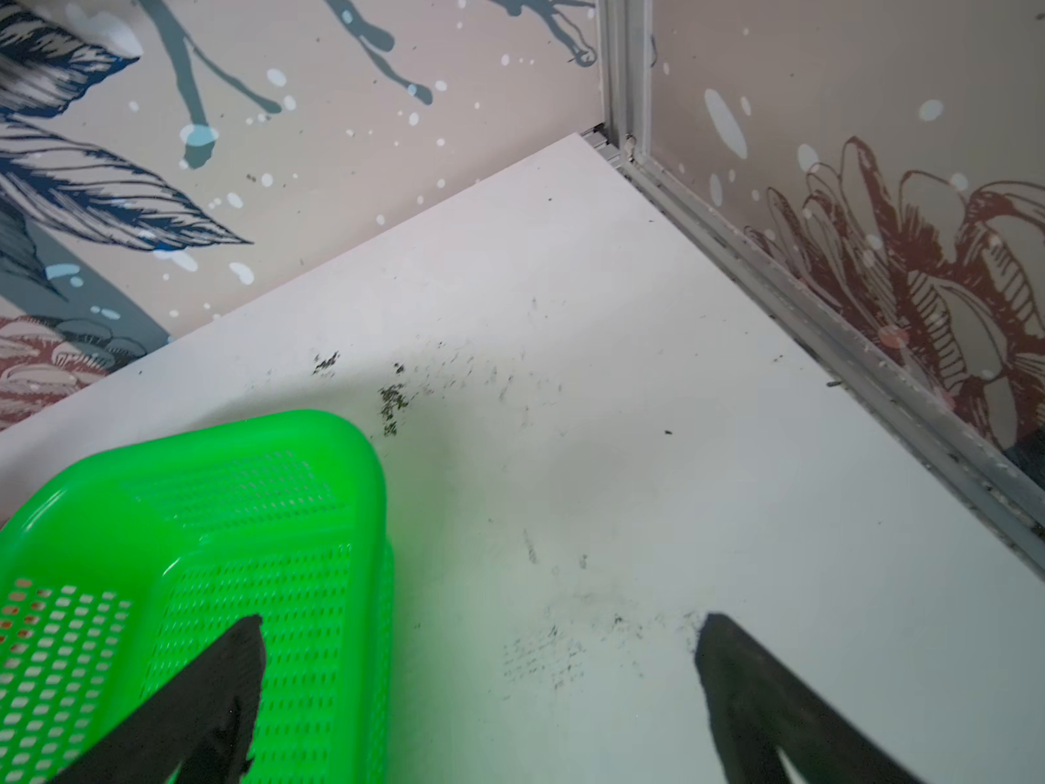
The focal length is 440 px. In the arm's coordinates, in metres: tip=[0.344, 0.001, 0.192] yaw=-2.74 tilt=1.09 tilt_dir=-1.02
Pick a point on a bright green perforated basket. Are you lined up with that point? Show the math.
Bright green perforated basket: pixel (239, 429)
Where the gripper would land if lowered straight down: (579, 685)
Gap right in the image ≈ -0.181 m
Gap up in the image ≈ 0.120 m
Image right, in the arm's axes = (cos(yaw), sin(yaw)) = (cos(-2.74), sin(-2.74)) = (-0.920, -0.391)
Image up, in the arm's axes = (-sin(yaw), cos(yaw)) = (0.391, -0.920)
Move = gap right · image right + gap up · image up = -0.181 · (-0.920, -0.391) + 0.120 · (0.391, -0.920) = (0.213, -0.040) m
Goal = tip + move = (0.344, 0.001) + (0.213, -0.040) = (0.557, -0.039) m
Length of the move = √(0.213² + (-0.040)²) = 0.217 m
Lined up (within 0.02 m)? 0.217 ≥ 0.02, so no
